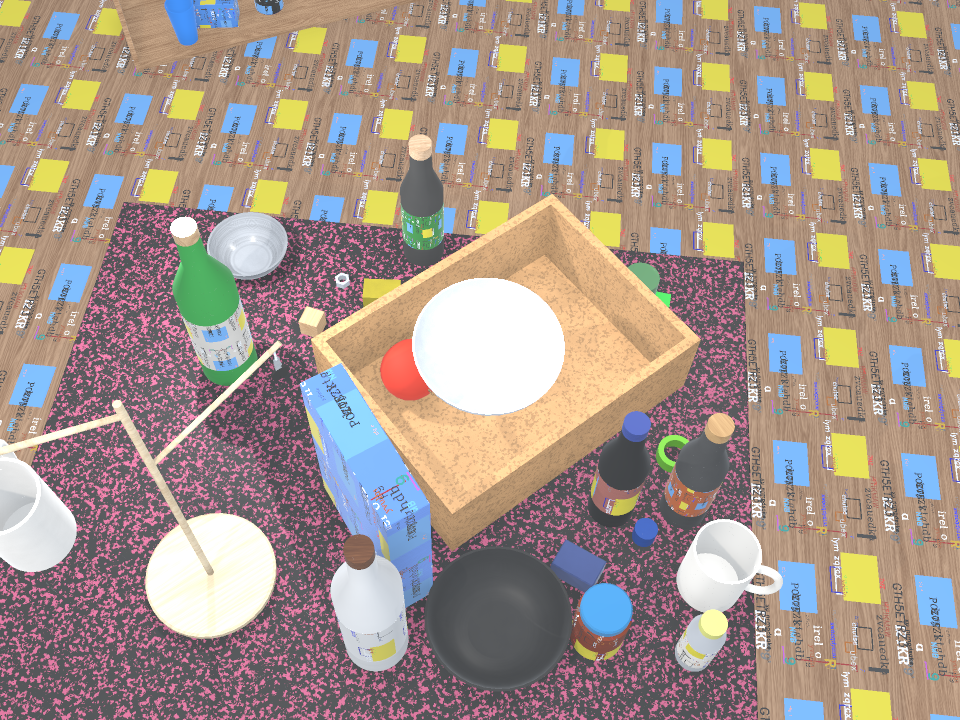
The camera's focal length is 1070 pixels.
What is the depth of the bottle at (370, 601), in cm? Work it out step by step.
True span ≈ 7.2 cm
Opposite edges: (334, 606), (403, 598)
Apparent span = √((403 − 334)² + (606 − 598)²) = 69 px
Depth = focal length × true span / apparent span = 1070 × 7.2 / 69 = 111.7 cm
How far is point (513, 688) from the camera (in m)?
1.209
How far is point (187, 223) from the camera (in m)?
1.227
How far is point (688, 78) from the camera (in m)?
2.763
